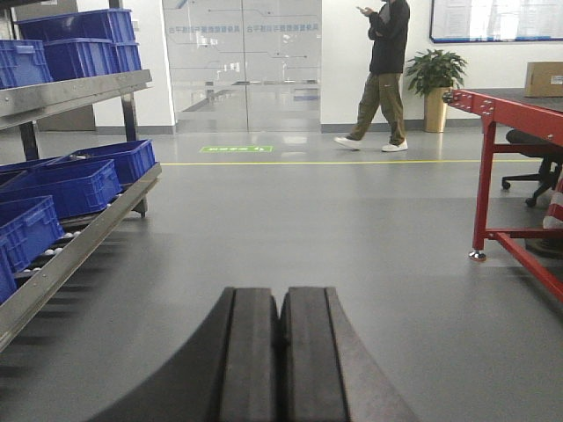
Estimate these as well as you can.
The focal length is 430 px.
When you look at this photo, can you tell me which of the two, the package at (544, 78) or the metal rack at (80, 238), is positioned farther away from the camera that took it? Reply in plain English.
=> The package is further away.
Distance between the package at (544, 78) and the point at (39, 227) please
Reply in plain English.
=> They're about 6.9 ft apart.
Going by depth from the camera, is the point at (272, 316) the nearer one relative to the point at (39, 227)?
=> yes
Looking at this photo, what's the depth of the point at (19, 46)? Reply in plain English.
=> Maybe 4.6 ft.
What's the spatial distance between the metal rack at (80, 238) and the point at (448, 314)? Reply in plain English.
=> They're about 4.7 ft apart.
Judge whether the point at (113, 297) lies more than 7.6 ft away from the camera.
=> no
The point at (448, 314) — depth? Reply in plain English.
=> That's 5.6 ft.
